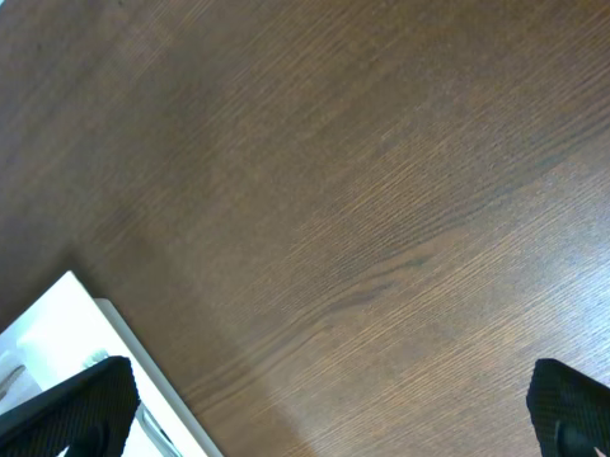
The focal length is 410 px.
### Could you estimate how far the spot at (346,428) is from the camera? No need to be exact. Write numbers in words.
fourteen inches

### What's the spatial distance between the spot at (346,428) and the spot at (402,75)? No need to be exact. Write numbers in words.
eleven inches

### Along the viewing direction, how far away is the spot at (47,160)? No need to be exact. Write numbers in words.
sixteen inches

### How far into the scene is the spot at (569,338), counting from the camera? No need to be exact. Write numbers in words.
twelve inches

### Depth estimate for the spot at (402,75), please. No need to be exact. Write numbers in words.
twelve inches

